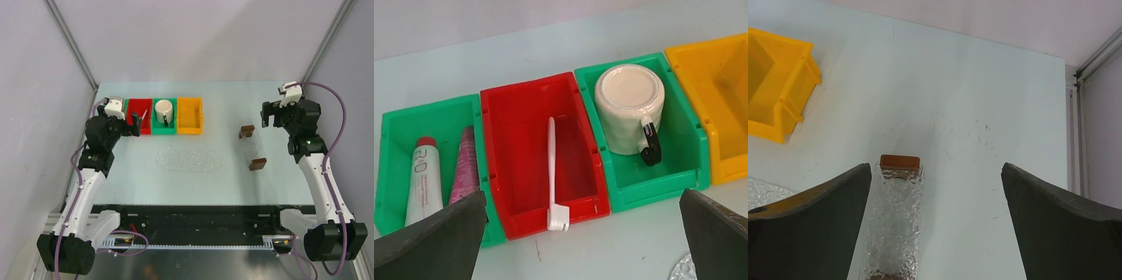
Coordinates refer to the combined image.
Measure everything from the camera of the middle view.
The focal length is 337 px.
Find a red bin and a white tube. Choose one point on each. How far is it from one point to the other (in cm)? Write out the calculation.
Red bin: pixel (493, 155), depth ≈ 37.7 cm
White tube: pixel (418, 181), depth ≈ 40.5 cm
Gap across the image ≈ 10.3 cm
Depth gap = 40.5 − 37.7 = 2.8 cm
Straight-line distance = √(gap across the image² + depth gap²) = √(10.3² + 2.8²) = 10.7 cm
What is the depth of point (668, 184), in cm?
39.1
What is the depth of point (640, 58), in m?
0.44
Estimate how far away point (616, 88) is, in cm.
40.8
